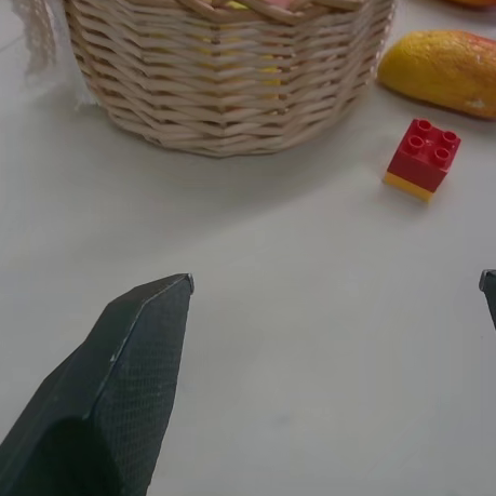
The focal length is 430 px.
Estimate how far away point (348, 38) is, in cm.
21.3
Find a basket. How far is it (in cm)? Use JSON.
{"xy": [209, 75], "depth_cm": 20.7}
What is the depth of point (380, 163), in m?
0.266
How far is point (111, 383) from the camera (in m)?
0.061
